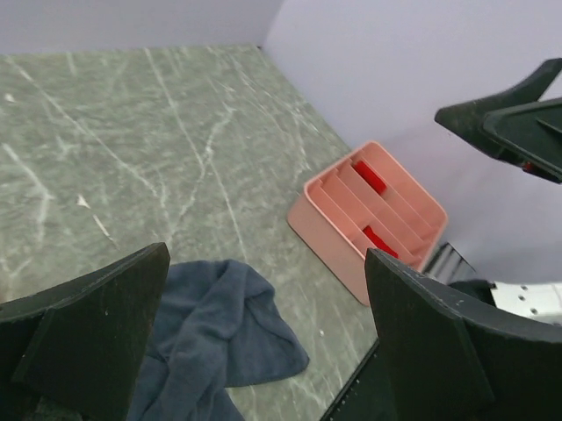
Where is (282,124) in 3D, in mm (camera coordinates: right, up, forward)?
(6, 198, 767)

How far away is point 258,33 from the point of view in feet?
2.942

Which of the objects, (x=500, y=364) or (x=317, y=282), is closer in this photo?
(x=500, y=364)

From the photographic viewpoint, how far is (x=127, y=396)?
0.113 m

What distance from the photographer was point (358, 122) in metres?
0.845

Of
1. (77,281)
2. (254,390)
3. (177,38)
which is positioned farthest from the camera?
(177,38)

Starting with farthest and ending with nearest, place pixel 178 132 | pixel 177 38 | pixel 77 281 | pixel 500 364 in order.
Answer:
pixel 177 38
pixel 178 132
pixel 77 281
pixel 500 364

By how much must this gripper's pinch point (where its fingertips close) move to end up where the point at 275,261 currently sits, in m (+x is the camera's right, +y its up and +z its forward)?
(-0.001, -0.061, 0.399)

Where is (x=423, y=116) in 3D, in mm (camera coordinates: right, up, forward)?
(314, 211, 746)

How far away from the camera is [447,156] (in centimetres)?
74.7

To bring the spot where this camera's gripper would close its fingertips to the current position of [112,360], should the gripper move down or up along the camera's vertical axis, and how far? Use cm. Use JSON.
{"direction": "down", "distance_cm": 2.7}

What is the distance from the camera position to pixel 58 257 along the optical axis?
40.2cm

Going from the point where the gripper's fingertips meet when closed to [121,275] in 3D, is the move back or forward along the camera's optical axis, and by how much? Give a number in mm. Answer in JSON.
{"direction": "back", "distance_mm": 43}

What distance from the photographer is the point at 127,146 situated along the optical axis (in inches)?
21.06

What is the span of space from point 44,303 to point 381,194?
2.235 ft

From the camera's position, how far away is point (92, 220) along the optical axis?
17.54 inches

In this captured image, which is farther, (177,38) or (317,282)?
(177,38)

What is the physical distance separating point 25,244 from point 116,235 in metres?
0.097

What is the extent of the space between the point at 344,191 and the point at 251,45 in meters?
0.519

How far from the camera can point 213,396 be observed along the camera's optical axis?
1.232 feet

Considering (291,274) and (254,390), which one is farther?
(291,274)

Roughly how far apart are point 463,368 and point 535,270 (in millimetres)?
835

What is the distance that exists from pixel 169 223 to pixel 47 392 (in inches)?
17.20

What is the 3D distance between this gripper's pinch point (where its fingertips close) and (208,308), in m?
0.307

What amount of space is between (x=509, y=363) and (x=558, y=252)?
82.2cm

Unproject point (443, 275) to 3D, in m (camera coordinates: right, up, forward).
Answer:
(0.354, -0.137, 0.742)

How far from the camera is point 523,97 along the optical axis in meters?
0.316
